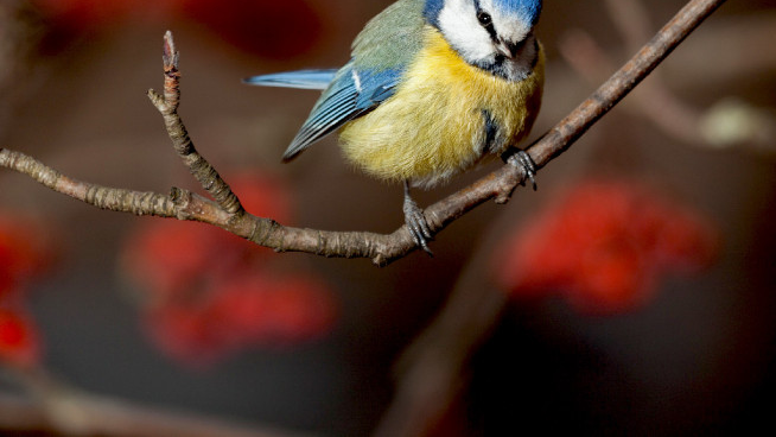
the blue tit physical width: 0.06 metres
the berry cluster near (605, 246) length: 0.07 metres
